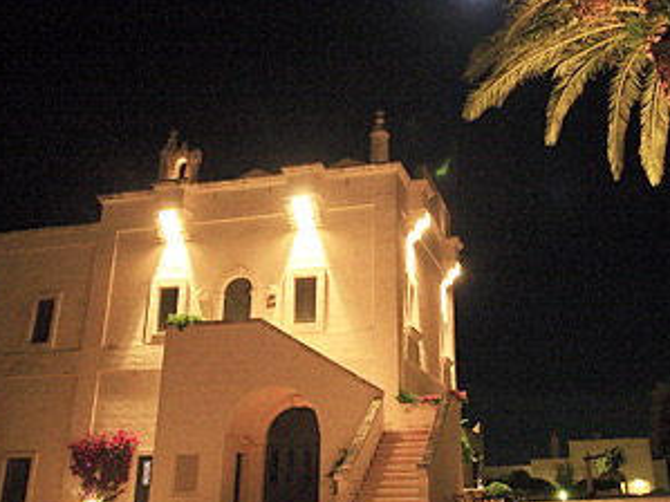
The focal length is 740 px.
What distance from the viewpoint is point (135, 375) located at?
24.5m

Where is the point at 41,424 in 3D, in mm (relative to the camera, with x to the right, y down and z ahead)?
(-9457, 5536, 25494)

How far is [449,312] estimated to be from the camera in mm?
29698

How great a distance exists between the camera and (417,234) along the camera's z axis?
24.8m

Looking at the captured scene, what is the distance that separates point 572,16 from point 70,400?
2041cm

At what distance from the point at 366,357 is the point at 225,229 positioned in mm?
6567

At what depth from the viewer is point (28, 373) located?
26166 mm

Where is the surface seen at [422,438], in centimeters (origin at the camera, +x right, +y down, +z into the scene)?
(218, 454, 1853)

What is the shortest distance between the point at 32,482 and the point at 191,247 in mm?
8698

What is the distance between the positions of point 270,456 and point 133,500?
485 cm

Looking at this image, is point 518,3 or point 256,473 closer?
point 518,3

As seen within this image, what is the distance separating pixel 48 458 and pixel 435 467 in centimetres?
1411

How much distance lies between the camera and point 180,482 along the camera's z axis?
751 inches

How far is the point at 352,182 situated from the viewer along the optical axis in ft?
77.7

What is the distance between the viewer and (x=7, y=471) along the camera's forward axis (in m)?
25.5

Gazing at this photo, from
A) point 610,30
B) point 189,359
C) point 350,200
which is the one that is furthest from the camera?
point 350,200

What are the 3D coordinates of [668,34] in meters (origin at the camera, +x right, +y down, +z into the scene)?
(5.12, -3.30, 10.67)

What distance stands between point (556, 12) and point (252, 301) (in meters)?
14.6

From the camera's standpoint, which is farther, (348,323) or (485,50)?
(348,323)

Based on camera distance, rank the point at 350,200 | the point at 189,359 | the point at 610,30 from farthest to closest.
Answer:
the point at 350,200
the point at 189,359
the point at 610,30

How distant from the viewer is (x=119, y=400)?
2441 centimetres

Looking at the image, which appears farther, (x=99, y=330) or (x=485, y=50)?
(x=99, y=330)

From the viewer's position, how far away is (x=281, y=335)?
1905 cm
